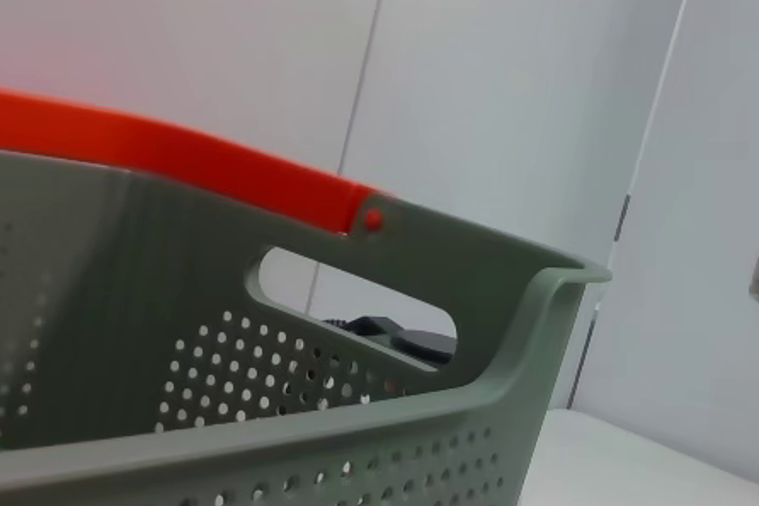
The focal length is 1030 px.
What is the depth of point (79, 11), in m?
0.453
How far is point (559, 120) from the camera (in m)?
0.810
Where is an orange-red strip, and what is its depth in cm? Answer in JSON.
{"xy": [29, 125], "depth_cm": 43.1}
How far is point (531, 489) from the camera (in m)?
0.723
